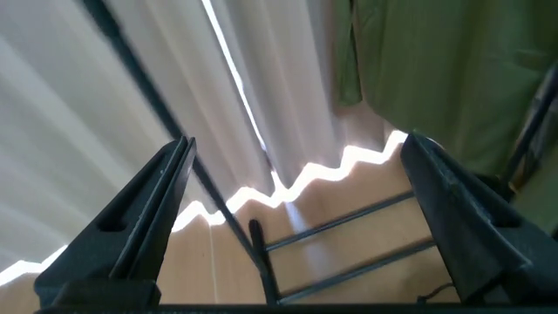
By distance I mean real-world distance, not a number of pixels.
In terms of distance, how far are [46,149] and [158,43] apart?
427 millimetres

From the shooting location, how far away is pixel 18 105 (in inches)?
24.57

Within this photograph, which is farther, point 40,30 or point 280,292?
point 280,292

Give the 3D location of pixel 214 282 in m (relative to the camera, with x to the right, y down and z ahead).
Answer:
(-0.188, 0.381, 0.849)

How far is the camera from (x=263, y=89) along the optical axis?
71.5 cm

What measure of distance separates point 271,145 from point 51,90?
0.54 m

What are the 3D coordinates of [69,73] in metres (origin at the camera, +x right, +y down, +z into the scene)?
(-0.444, -0.177, 0.596)

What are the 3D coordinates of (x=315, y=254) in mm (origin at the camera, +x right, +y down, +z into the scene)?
(114, 290, 835)

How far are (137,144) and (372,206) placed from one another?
720 millimetres

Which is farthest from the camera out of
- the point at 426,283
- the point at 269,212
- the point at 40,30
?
the point at 269,212

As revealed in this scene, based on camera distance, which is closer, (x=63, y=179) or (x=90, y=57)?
(x=90, y=57)

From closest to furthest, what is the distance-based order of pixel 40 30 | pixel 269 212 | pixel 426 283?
pixel 40 30 < pixel 426 283 < pixel 269 212

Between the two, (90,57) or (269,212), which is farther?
(269,212)

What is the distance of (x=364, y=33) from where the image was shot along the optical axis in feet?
2.03

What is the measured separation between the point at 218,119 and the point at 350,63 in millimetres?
370

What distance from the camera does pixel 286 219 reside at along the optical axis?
936 millimetres

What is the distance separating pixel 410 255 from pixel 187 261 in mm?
681

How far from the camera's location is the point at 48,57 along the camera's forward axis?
563mm

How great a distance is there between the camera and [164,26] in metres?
0.58

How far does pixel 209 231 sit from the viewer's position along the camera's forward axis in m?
0.97

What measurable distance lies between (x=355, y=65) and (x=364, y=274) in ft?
1.81

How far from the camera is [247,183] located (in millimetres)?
981

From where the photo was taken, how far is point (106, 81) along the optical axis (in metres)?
0.63
